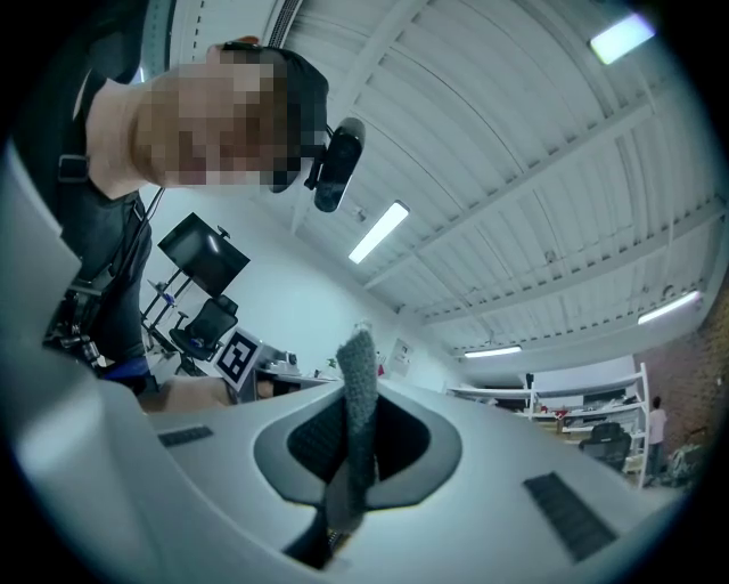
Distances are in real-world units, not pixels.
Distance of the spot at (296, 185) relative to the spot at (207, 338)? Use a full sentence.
Taking depth into account, the spot at (207, 338) and the spot at (296, 185) are 2.44 m apart.

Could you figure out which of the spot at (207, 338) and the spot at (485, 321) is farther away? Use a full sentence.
Of the spot at (207, 338) and the spot at (485, 321), the one with the larger depth is the spot at (485, 321).

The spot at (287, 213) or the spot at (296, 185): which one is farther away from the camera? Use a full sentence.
Of the spot at (287, 213) and the spot at (296, 185), the one with the larger depth is the spot at (287, 213).

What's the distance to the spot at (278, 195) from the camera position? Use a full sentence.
The camera sees the spot at (278, 195) at a depth of 2.43 m.

